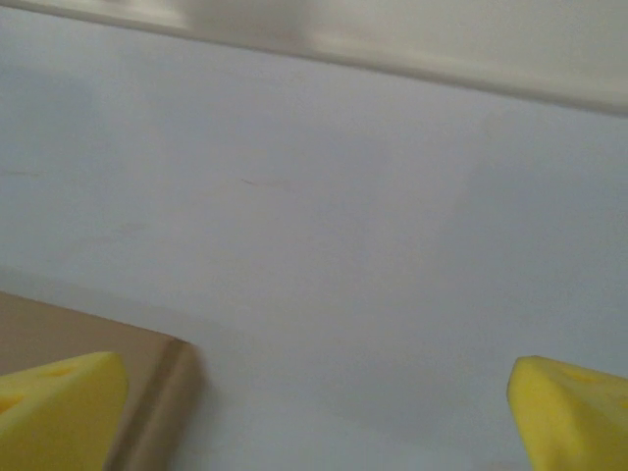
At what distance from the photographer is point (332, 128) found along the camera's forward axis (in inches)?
15.59

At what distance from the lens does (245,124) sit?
39.7 centimetres

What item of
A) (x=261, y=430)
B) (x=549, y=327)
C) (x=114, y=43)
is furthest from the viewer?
(x=114, y=43)

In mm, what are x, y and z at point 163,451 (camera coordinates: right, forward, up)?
(-78, 199, -113)

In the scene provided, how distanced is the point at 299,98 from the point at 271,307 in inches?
10.27

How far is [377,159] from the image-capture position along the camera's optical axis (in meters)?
0.366

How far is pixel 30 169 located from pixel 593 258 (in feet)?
1.583

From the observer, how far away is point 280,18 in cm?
49.2

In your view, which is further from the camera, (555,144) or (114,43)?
(114,43)

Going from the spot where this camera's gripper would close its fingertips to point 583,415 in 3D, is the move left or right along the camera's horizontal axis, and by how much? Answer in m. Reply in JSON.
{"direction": "right", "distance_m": 0.048}

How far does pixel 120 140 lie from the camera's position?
0.373 meters

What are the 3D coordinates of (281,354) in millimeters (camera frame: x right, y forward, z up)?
(-20, 244, -75)

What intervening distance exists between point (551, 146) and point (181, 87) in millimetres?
403

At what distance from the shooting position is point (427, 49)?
0.464m

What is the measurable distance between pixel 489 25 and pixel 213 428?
47.5 cm

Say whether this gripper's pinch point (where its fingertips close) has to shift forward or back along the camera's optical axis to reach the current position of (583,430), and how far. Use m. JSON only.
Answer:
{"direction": "back", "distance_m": 0.024}

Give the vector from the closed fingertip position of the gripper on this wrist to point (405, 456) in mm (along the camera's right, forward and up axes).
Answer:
(50, 115, -87)

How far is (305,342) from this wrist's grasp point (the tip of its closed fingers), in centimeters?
15.9

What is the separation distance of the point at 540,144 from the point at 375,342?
0.287 meters

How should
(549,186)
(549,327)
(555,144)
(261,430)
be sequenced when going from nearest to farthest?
(261,430) → (549,327) → (549,186) → (555,144)

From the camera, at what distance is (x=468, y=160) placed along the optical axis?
370mm

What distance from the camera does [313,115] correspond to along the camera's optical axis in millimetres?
409

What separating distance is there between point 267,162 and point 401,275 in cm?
16.3

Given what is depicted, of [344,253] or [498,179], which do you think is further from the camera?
[498,179]

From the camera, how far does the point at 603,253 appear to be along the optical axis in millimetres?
302

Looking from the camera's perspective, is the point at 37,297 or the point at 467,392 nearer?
the point at 467,392

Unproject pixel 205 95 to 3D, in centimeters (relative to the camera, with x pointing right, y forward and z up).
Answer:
(-11.9, 42.8, 15.6)
